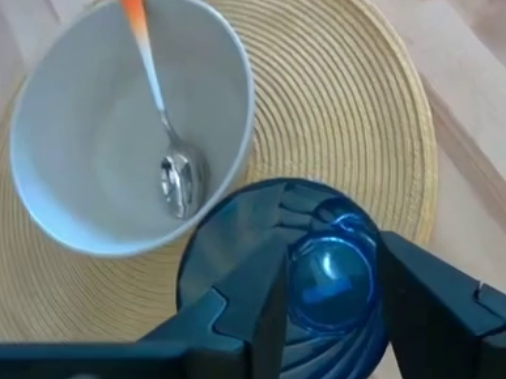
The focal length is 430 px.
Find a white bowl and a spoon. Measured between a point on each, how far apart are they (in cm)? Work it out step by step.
White bowl: at (88, 139), depth ≈ 31.4 cm
Spoon: at (185, 162), depth ≈ 29.5 cm
Offset across the image ≈ 7.9 cm
Depth offset = 31.4 - 29.5 = 1.9 cm
Straight-line distance = √(offset across the image² + depth offset²) = √(7.9² + 1.9²) = 8.1 cm
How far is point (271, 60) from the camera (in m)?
0.312
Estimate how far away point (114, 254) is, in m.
0.237
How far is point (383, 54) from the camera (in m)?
0.291
